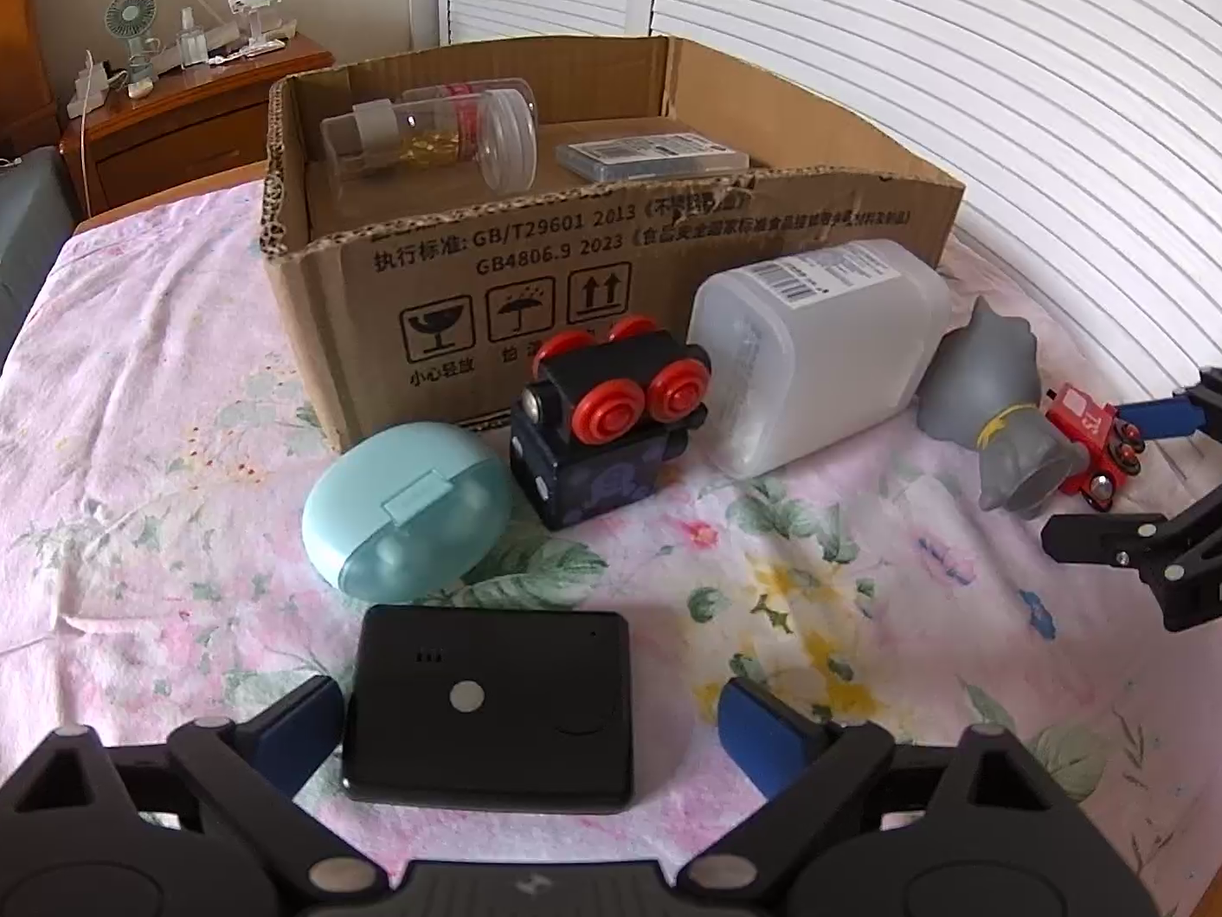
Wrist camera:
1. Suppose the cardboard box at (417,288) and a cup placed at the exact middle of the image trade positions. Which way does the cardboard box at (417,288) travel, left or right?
Right.
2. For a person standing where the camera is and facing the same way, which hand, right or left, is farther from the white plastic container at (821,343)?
Left.
